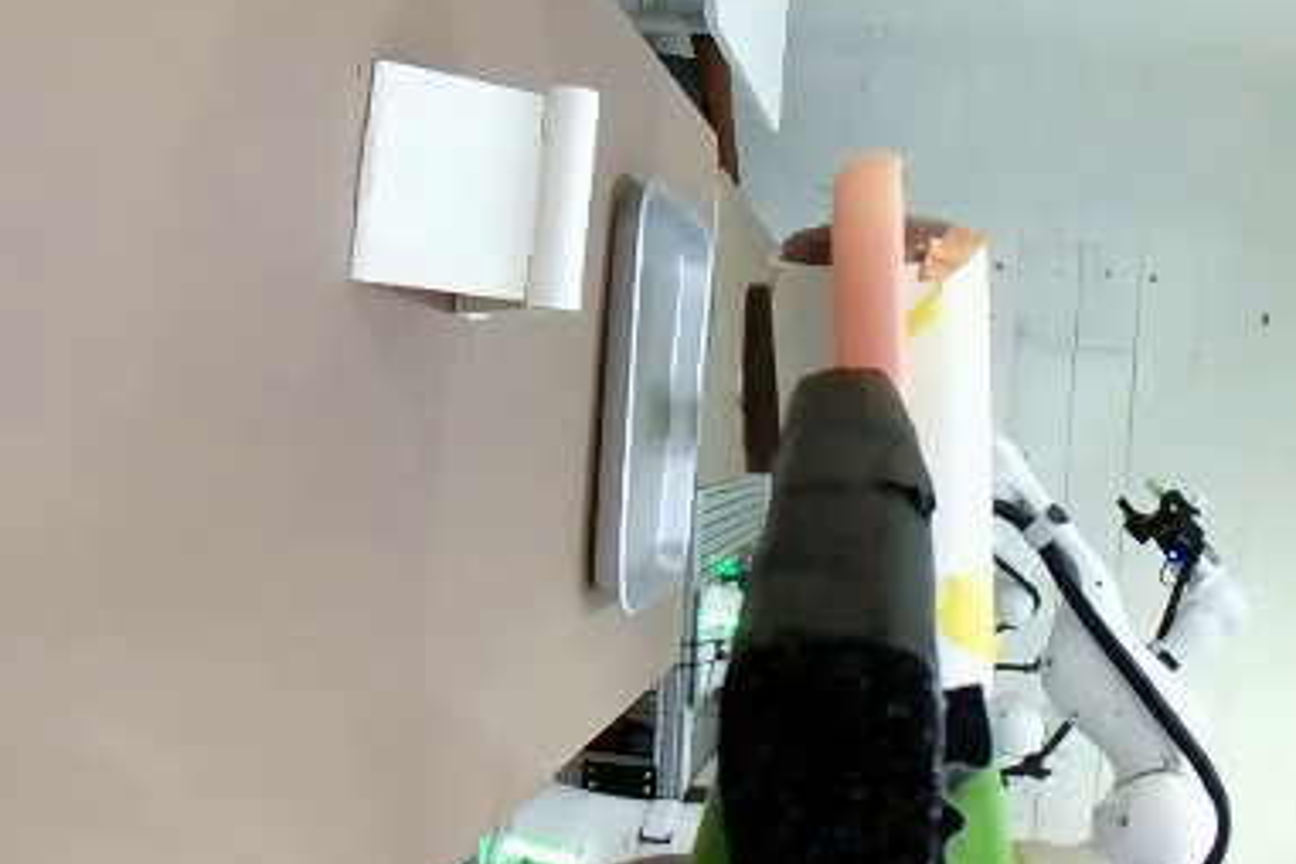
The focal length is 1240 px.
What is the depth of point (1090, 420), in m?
3.814
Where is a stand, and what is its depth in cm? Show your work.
Pixel: (464, 188)
Endpoints: (362, 175), (589, 200)
Size in the image = sqrt((589 - 362)**2 + (200 - 175)**2) = 228 px
Real size ~ 10.8 cm
Depth = focal length * real size / size in the image = 1240 * 10.8 / 228 = 58.7 cm
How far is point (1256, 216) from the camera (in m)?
3.697
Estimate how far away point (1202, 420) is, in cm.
373.6
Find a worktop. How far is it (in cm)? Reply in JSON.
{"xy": [5, 399], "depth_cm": 31.2}
